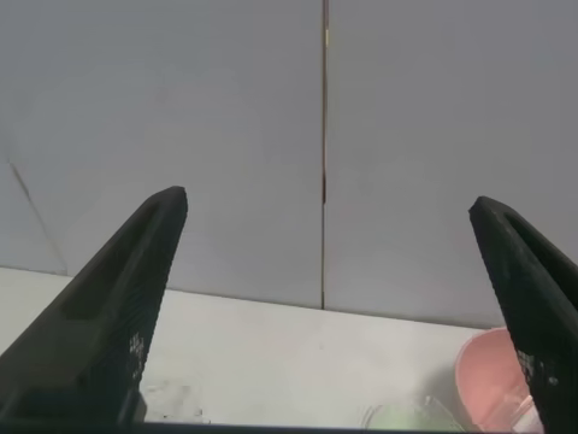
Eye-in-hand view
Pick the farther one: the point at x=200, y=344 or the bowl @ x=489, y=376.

Looking at the point at x=200, y=344 and the bowl @ x=489, y=376, the one further back is the point at x=200, y=344.

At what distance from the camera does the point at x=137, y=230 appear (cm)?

Seen from the camera, the point at x=137, y=230 lies at a depth of 9.9 cm.

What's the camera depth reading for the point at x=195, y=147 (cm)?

The estimated depth of the point at x=195, y=147 from the camera is 42.8 cm.

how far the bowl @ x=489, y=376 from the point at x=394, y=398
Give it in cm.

From the bowl @ x=489, y=376 to the point at x=394, y=398 it is 10.2 cm.

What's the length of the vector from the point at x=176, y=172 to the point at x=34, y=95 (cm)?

The distance separating the point at x=176, y=172 and the point at x=34, y=95 is roughly 17.3 cm.

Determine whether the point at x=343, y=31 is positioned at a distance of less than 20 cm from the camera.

No.

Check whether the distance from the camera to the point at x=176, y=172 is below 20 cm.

No.

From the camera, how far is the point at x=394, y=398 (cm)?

The z-distance from the camera to the point at x=394, y=398 is 41.9 cm.

